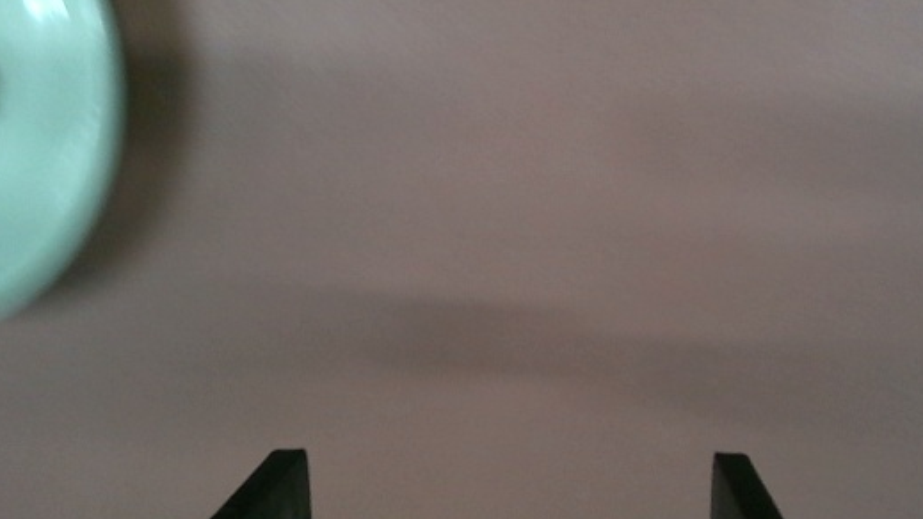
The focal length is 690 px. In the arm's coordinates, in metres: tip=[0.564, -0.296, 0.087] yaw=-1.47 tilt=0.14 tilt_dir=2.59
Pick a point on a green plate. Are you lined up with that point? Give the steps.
Green plate: at (47, 32)
Spot straight below the gripper: (546, 349)
Error right in the picture ≈ -0.172 m
Error up in the picture ≈ 0.119 m
Picture right, in the arm's axes = (cos(yaw), sin(yaw)) = (cos(-1.47), sin(-1.47)) = (0.101, -0.995)
Picture up, in the arm's axes = (-sin(yaw), cos(yaw)) = (0.995, 0.101)
Move = error right × picture right + error up × picture up = -0.172 × (0.101, -0.995) + 0.119 × (0.995, 0.101) = (0.101, 0.183) m
New position = tip + move = (0.564, -0.296) + (0.101, 0.183) = (0.665, -0.113) m
Length of the move = √(0.101² + 0.183²) = 0.209 m
Lined up (within 0.02 m)? 0.209 ≥ 0.02, so no
